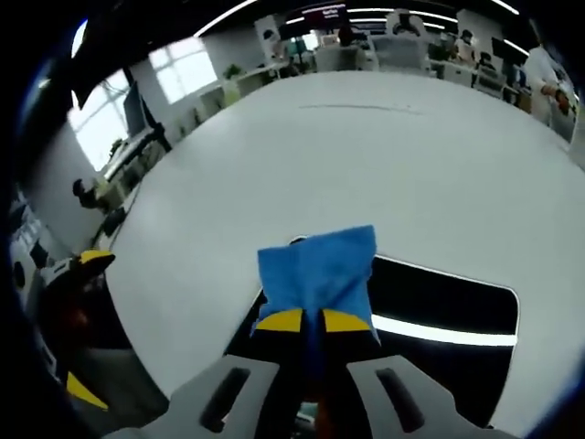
camera depth of the blue cloth at (315,268) (m) = 0.12
camera depth of the white worktop at (366,156) (m) = 0.24
camera depth of pixel (298,239) (m) = 0.18
camera depth of pixel (308,187) (m) = 0.23
camera depth of pixel (201,94) (m) = 3.18
